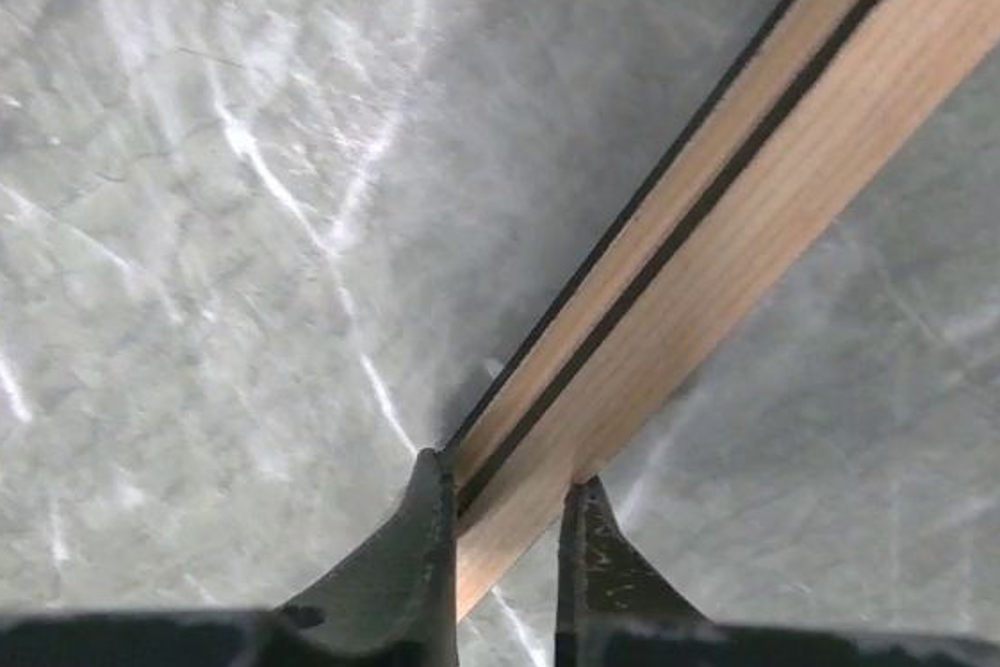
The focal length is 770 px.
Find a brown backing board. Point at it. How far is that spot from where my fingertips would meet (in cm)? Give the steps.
Where the fingertips would meet: at (525, 478), depth ≈ 14.9 cm
Brown backing board: at (892, 25), depth ≈ 9.4 cm
Ahead = object depth - fingertip depth = 9.4 - 14.9 = -5.5 cm
Right of the fingertips ≈ 4.7 cm
Down from the fingertips ≈ -6.2 cm
Straight-line distance = sqrt(ahead^2 + right^2 + down^2) = sqrt((-5.5)^2 + 4.7^2 + (-6.2)^2) = 9.5 cm
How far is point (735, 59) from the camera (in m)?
0.112
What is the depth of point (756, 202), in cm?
10.6
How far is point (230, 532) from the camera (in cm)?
17.7
